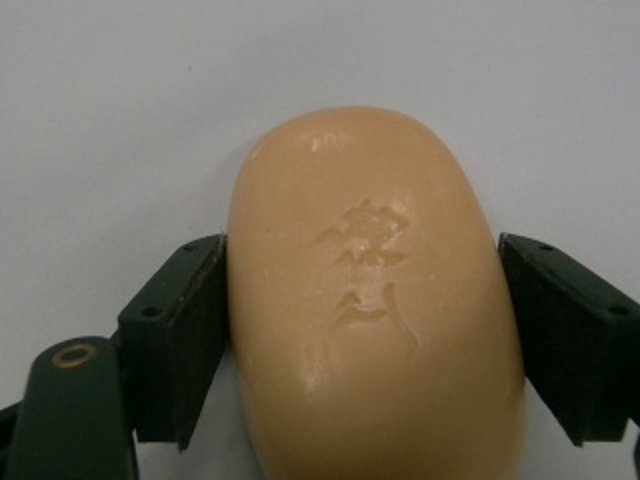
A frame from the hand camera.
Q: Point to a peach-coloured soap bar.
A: x=375, y=301
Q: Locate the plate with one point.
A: I can't answer that: there isn't a plate in the photo.
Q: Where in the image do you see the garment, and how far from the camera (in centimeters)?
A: I can't tell, because I don't see any garment.
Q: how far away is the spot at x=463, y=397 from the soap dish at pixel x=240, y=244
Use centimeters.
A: I can't spot any soap dish.
